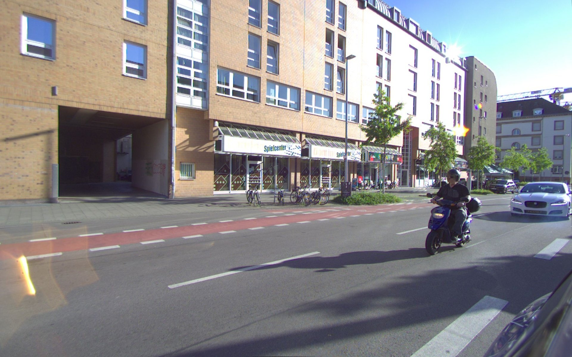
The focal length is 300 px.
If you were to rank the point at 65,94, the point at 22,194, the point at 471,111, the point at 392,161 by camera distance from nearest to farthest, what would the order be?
the point at 22,194 < the point at 65,94 < the point at 392,161 < the point at 471,111

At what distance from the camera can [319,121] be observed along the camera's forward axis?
24519mm

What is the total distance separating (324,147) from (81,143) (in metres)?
22.5

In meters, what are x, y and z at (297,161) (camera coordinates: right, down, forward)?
(1.27, -1.05, 23.96)

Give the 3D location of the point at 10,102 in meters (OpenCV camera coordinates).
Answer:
(-11.37, -2.92, 12.37)

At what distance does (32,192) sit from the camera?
42.2 feet

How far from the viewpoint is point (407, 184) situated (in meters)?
36.5

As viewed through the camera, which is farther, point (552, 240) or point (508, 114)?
point (508, 114)

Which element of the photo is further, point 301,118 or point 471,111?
point 471,111

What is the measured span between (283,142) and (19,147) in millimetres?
14306

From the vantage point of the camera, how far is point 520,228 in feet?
29.3

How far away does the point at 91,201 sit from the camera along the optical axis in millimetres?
14097

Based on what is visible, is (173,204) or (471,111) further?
(471,111)

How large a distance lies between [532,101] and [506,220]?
82.2m

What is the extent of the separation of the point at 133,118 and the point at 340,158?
1625cm

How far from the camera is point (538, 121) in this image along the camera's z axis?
67.6 m

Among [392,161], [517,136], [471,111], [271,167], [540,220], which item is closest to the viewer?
[540,220]

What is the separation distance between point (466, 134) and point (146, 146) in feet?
152

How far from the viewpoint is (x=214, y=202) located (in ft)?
51.0

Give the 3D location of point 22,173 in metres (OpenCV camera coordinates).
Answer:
(-11.11, -0.05, 12.67)

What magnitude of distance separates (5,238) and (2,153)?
24.7 ft

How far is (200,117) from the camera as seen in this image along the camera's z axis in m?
18.5

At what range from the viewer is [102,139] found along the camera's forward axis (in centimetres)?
2858
